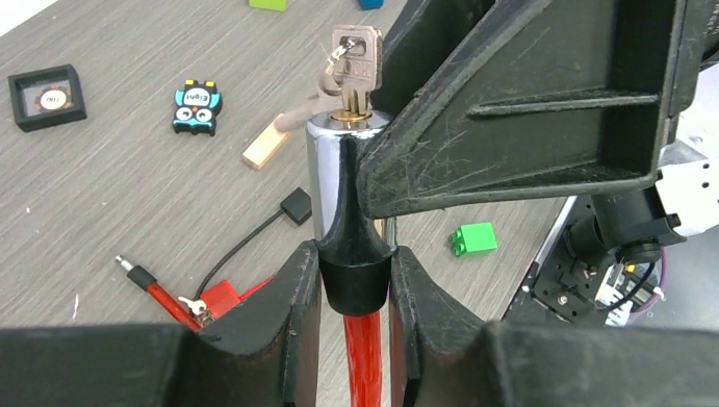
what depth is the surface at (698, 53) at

About 12.3 cm.

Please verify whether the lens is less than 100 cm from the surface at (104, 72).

Yes.

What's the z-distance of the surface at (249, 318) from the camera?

About 8.3 cm.

